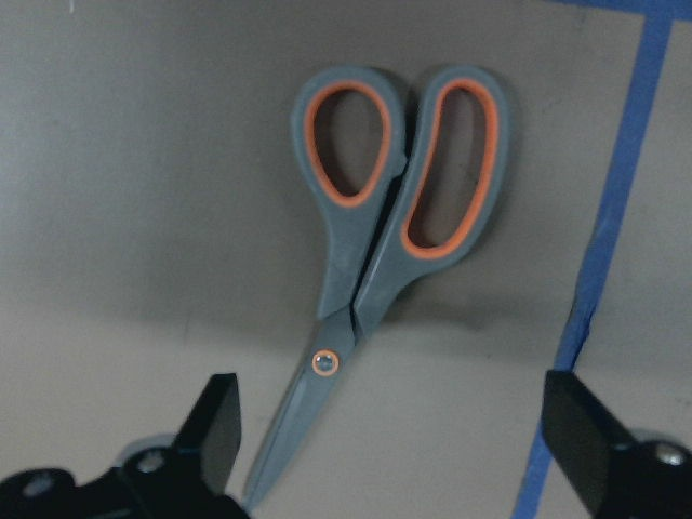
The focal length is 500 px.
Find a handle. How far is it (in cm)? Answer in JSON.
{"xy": [402, 260], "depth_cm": 18.4}
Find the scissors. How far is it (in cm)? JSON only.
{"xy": [371, 264], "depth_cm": 18.6}
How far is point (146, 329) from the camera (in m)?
0.200
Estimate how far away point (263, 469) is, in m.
0.208
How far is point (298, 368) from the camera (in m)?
0.202
